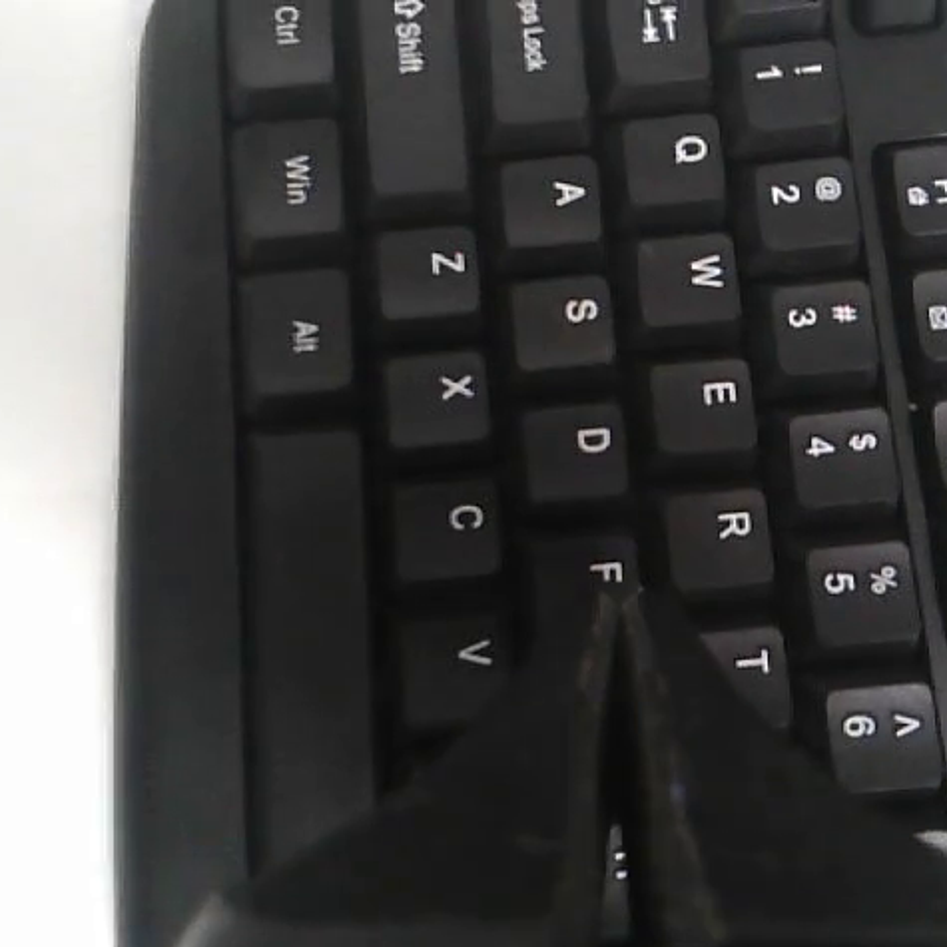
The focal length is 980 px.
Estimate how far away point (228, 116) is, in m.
0.149
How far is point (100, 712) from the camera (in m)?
0.148
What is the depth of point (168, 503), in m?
0.140
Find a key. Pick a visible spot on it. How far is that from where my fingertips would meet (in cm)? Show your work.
Where the fingertips would meet: pixel (618, 714), depth ~ 12.0 cm
Key: pixel (290, 190), depth ~ 14.5 cm
Forward = object depth - fingertip depth = 14.5 - 12.0 = 2.5 cm
Right of the fingertips ~ -4.8 cm
Down from the fingertips ~ -7.0 cm
Straight-line distance = sqrt(forward**2 + right**2 + down**2) = sqrt(2.5**2 + (-4.8)**2 + (-7.0)**2) = 8.8 cm
